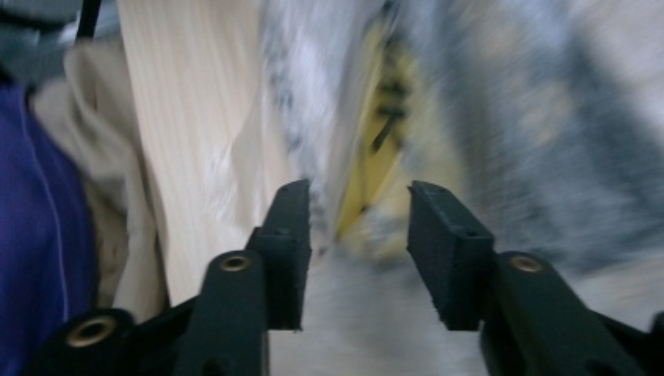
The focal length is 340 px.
[request] How far off is the spot at pixel (360, 245) from whoever took this picture?
[reply] 17.0 centimetres
[request] How far does the spot at pixel (379, 229) sit from the spot at pixel (426, 213)?
[reply] 8.1 centimetres
[request] Along the viewing direction, how far away is the spot at pixel (379, 229)?
[reply] 17.1 centimetres
[request] Looking at this photo, what's the depth of the spot at pixel (426, 314)?
[reply] 15.7 centimetres
